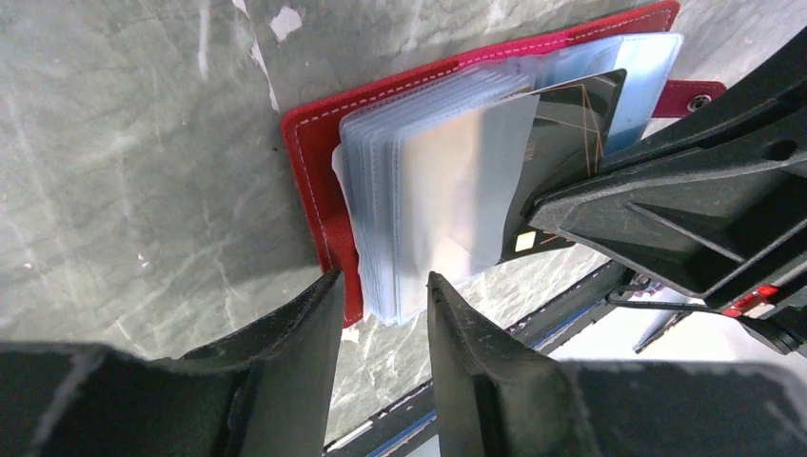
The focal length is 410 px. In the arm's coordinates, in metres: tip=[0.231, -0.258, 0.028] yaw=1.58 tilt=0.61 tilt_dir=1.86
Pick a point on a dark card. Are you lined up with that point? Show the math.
Dark card: pixel (561, 123)
Going straight down, the gripper lands at: (385, 279)
Gap right in the image ≈ 0.065 m
Gap up in the image ≈ 0.047 m
Image right, in the arm's axes = (cos(yaw), sin(yaw)) = (cos(1.58), sin(1.58)) = (-0.009, 1.000)
Image up, in the arm's axes = (-sin(yaw), cos(yaw)) = (-1.000, -0.009)
Move = gap right * image right + gap up * image up = 0.065 * (-0.009, 1.000) + 0.047 * (-1.000, -0.009) = (-0.048, 0.065) m
New position = tip + move = (0.231, -0.258) + (-0.048, 0.065) = (0.183, -0.193) m
Length of the move = sqrt((-0.048)^2 + 0.065^2) = 0.081 m
Lined up (within 0.02 m)? 0.081 >= 0.02, so no
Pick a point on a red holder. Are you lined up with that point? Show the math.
Red holder: pixel (309, 181)
Going straight down, the gripper lands at: (385, 279)
Gap right in the image ≈ -0.017 m
Gap up in the image ≈ 0.041 m
Image right, in the arm's axes = (cos(yaw), sin(yaw)) = (cos(1.58), sin(1.58)) = (-0.009, 1.000)
Image up, in the arm's axes = (-sin(yaw), cos(yaw)) = (-1.000, -0.009)
Move = gap right * image right + gap up * image up = -0.017 * (-0.009, 1.000) + 0.041 * (-1.000, -0.009) = (-0.041, -0.017) m
New position = tip + move = (0.231, -0.258) + (-0.041, -0.017) = (0.190, -0.275) m
Length of the move = sqrt((-0.041)^2 + (-0.017)^2) = 0.044 m
Lined up (within 0.02 m)? 0.044 >= 0.02, so no
